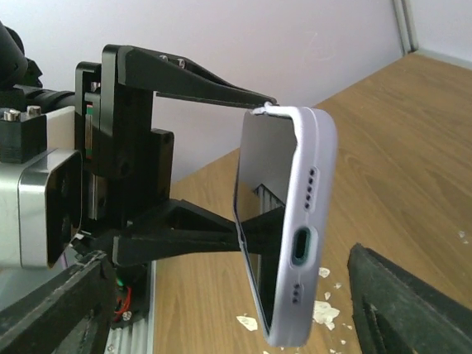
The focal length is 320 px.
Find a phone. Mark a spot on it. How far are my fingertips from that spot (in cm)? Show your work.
Where the fingertips would meet: at (232, 268), depth ≈ 9.6 cm
Phone: at (289, 143), depth ≈ 9.4 cm
Forward = object depth − fingertip depth = 9.4 − 9.6 = -0.2 cm
Right of the fingertips ≈ 1.7 cm
Down from the fingertips ≈ -3.7 cm
Distance = √(forward² + right² + down²) = √((-0.2)² + 1.7² + (-3.7)²) = 4.1 cm
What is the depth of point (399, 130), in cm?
57.6
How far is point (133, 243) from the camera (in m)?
0.178
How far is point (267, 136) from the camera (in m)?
0.128
